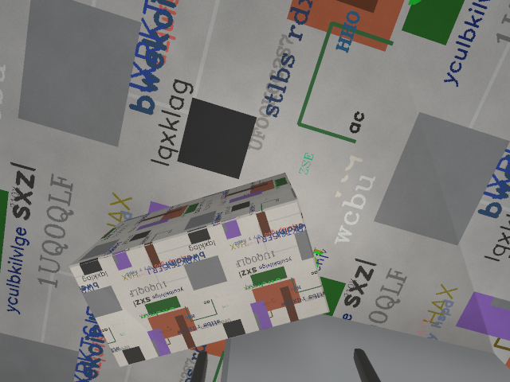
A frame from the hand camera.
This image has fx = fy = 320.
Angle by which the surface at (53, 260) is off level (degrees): 0
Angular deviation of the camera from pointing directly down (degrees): 15
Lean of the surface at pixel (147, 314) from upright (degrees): 90
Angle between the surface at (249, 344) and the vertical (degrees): 0
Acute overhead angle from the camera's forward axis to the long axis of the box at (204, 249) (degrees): 74
